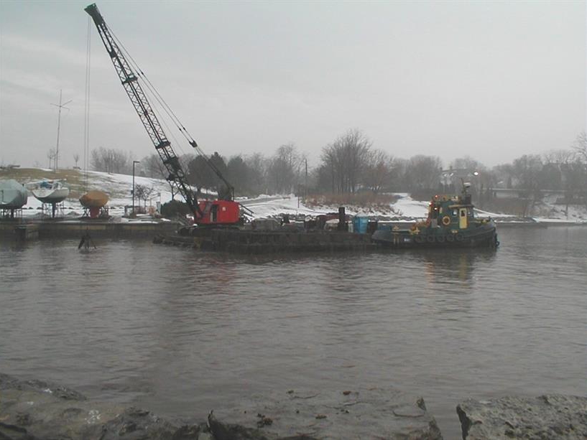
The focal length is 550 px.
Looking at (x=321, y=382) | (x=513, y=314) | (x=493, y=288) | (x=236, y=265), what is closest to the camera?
(x=321, y=382)

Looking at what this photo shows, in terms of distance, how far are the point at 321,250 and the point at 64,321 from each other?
21164 millimetres

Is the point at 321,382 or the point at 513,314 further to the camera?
the point at 513,314

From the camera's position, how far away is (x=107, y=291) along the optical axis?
670 inches

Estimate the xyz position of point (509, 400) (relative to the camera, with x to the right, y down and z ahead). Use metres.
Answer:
(2.17, 1.82, 5.56)

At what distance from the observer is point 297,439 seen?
15.3ft

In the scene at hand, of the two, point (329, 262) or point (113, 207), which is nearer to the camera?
point (329, 262)

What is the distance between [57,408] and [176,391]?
2.81 metres

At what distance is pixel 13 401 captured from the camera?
5315 millimetres

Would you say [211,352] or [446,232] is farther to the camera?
[446,232]

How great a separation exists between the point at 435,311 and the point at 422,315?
734mm

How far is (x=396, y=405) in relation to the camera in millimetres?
5450

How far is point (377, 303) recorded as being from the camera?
1525 centimetres

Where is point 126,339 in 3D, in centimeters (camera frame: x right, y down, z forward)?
(-327, 234, 1085)

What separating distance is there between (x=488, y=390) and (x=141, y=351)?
5.88m

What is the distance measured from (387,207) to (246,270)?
54.0 m

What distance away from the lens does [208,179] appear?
7049 cm

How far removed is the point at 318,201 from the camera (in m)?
74.5

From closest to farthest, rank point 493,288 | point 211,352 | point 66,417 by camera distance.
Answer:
point 66,417 → point 211,352 → point 493,288

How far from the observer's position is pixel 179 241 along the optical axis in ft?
117

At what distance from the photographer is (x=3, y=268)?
2249 cm

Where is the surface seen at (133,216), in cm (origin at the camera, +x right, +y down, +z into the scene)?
(-1477, -33, 5099)

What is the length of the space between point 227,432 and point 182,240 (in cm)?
3121
